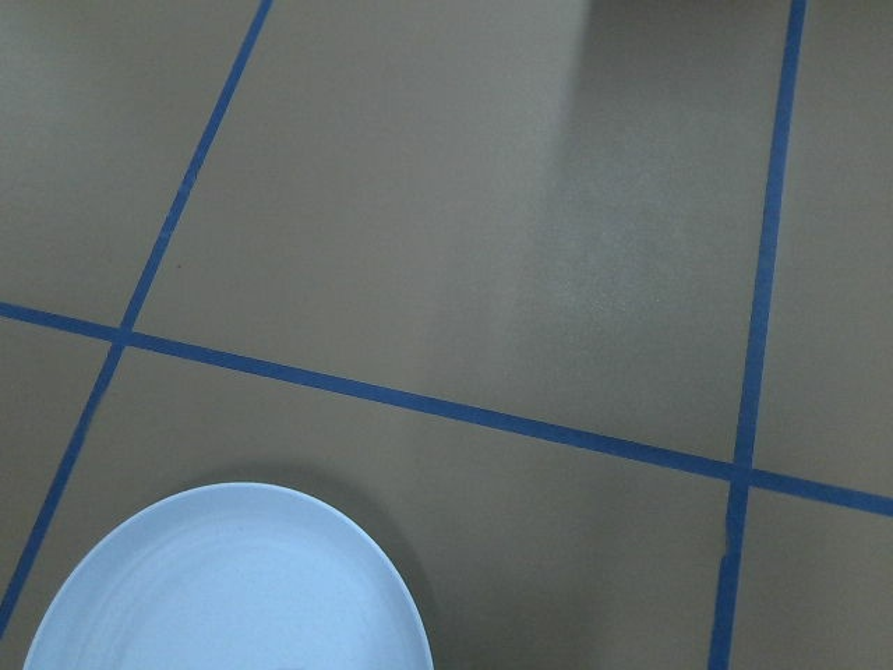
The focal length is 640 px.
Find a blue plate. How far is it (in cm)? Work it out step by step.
Position in the image: (230, 588)
Edge pixels: (70, 576), (399, 576)
Span in pixels = 399 - 70 = 329 px
Actual span: about 18.9 cm
Distance = focal length * actual span / span in pixels = 640 * 18.9 / 329 = 36.8 cm
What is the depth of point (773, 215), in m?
0.407
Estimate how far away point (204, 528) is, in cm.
37.7
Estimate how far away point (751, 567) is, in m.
0.347
